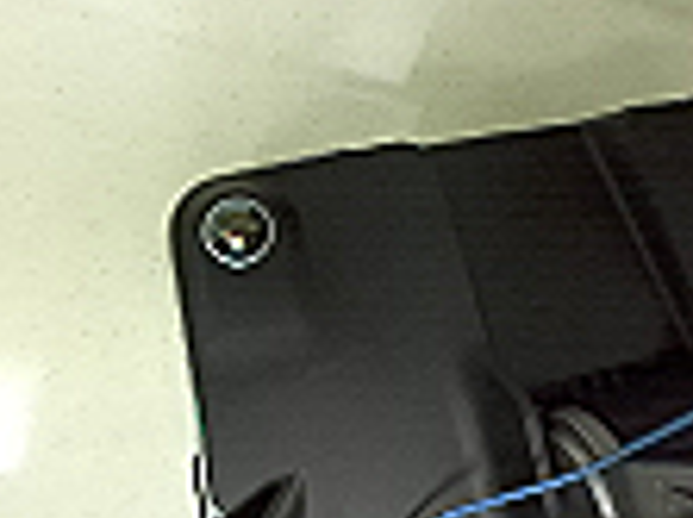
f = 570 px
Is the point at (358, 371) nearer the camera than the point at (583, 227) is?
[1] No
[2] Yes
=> [2] Yes
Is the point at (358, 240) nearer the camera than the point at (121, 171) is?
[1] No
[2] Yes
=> [2] Yes
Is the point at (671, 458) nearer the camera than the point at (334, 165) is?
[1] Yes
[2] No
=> [1] Yes
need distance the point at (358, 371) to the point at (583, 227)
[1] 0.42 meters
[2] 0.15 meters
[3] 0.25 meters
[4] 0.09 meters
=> [3] 0.25 meters
